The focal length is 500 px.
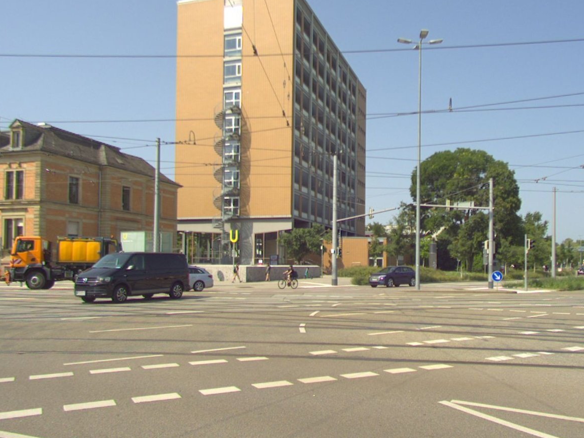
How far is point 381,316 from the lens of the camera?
15097 millimetres

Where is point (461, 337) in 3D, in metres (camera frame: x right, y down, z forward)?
(3.70, 2.50, 10.60)

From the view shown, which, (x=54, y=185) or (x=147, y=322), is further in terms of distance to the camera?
(x=54, y=185)

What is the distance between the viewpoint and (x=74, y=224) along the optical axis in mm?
49008

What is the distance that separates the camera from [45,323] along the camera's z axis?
13366 millimetres

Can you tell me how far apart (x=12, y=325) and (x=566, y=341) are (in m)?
12.8

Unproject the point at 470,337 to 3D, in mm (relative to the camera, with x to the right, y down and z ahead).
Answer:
(3837, 2473, 10419)

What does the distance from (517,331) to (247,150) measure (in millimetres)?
60596

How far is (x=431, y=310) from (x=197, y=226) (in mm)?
57736

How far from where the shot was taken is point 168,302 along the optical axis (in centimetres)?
2098

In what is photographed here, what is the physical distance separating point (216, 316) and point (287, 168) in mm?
52958

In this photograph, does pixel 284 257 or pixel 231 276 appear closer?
pixel 231 276

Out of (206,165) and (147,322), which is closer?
(147,322)

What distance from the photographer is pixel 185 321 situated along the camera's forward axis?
44.8ft

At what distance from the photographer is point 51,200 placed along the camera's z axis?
46381mm

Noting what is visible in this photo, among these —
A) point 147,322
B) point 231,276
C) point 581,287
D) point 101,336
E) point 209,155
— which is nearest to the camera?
point 101,336

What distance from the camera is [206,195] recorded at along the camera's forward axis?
235ft

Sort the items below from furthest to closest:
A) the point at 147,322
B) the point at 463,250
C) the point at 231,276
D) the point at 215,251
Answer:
the point at 215,251, the point at 463,250, the point at 231,276, the point at 147,322

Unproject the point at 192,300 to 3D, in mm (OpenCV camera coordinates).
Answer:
(-4334, 3491, 22288)

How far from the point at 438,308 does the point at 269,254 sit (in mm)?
54934

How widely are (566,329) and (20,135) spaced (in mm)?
47729

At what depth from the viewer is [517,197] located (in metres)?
73.2

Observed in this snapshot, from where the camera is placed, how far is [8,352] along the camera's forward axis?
8991 mm
